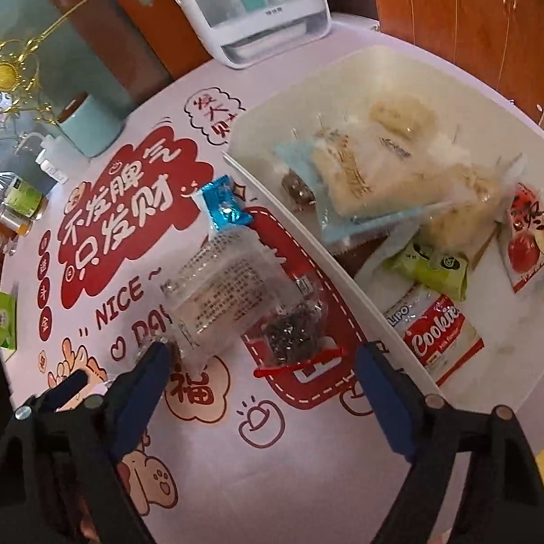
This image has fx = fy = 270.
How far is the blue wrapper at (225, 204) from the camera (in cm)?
28.6
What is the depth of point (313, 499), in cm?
16.7
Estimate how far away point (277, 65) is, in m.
0.391
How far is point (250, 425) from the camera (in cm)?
20.8
